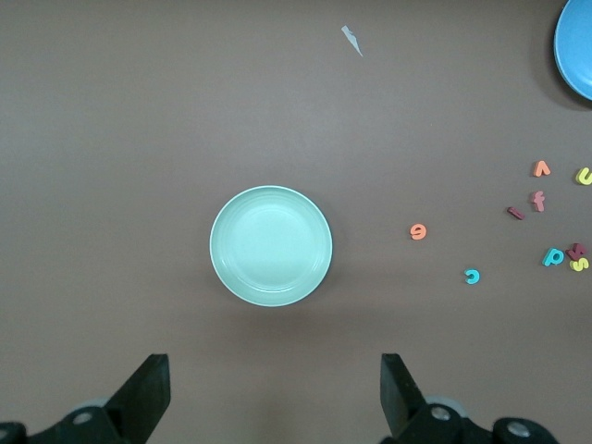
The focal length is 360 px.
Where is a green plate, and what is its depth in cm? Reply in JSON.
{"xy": [270, 238], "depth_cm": 59.3}
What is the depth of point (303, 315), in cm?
61.2
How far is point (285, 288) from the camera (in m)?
0.59
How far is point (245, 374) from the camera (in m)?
0.63
